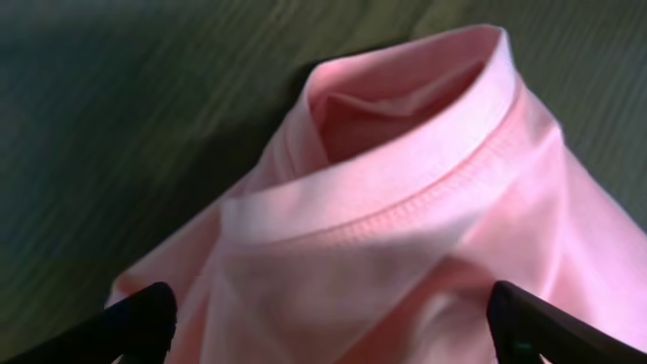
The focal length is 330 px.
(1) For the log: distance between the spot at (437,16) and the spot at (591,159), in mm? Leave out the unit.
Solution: 104
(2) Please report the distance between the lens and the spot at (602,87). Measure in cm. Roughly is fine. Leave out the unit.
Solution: 16
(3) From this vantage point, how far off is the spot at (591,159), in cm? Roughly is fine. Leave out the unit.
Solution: 16
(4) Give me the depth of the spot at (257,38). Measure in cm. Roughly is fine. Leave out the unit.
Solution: 17
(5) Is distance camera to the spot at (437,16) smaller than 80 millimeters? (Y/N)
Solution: N
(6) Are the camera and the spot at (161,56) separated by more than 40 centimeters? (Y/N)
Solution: N
